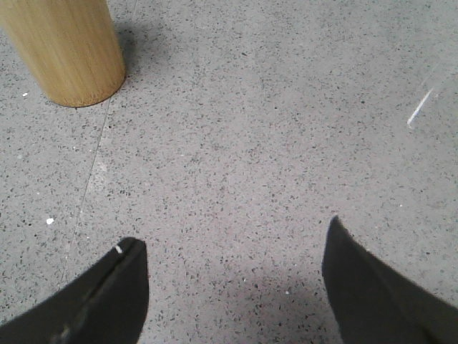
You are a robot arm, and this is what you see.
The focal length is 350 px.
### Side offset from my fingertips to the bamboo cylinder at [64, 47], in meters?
About 0.125 m left.

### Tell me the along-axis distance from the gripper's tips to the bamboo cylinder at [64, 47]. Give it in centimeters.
The bamboo cylinder at [64, 47]: 18.0 cm.

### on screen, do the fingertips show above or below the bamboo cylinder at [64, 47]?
The fingertips appear below the bamboo cylinder at [64, 47] in the frame.

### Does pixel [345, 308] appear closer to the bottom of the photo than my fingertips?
Yes.

